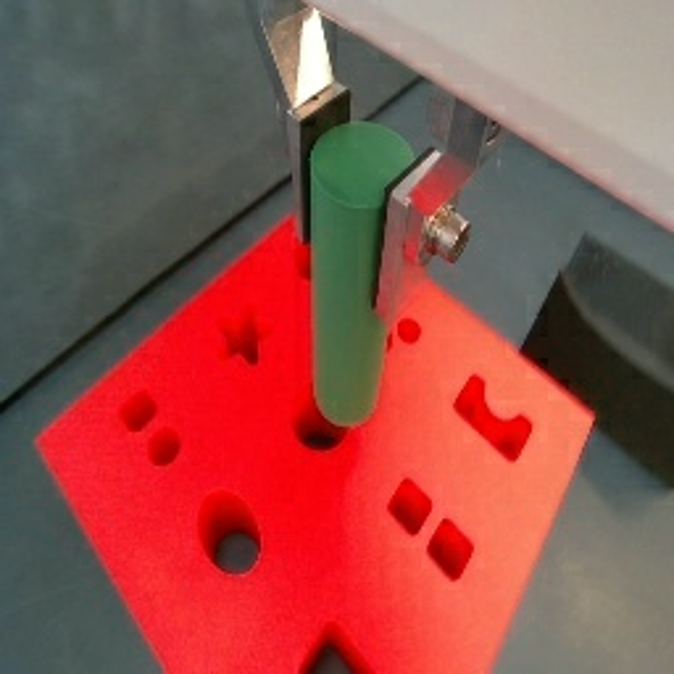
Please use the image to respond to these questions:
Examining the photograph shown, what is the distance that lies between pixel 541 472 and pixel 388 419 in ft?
0.282

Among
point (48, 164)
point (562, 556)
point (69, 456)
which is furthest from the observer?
point (48, 164)

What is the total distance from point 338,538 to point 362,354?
0.085 m

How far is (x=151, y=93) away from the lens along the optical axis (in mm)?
335

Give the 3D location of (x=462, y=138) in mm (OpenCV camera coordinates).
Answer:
(33, -38, 102)

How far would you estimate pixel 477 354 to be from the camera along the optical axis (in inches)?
10.28

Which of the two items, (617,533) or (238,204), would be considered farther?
(238,204)

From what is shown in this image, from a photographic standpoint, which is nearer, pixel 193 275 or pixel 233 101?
pixel 193 275

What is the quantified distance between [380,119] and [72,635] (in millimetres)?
450

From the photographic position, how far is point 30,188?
29.0 centimetres

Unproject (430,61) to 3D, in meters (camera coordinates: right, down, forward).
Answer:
(0.018, -0.037, 0.072)

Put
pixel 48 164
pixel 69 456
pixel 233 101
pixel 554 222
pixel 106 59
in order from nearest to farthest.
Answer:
1. pixel 69 456
2. pixel 48 164
3. pixel 106 59
4. pixel 233 101
5. pixel 554 222

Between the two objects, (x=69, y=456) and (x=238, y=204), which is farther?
(x=238, y=204)

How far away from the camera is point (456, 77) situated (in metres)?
0.070

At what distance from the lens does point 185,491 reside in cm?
21.4

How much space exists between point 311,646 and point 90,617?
0.135 meters

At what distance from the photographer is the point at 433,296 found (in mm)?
283

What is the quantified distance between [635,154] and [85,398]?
0.262 metres

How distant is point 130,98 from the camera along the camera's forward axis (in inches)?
12.85

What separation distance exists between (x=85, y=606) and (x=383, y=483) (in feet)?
0.581

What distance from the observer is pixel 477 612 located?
191 mm

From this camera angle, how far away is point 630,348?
0.331m

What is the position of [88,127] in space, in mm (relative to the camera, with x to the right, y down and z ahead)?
(-183, -121, 310)
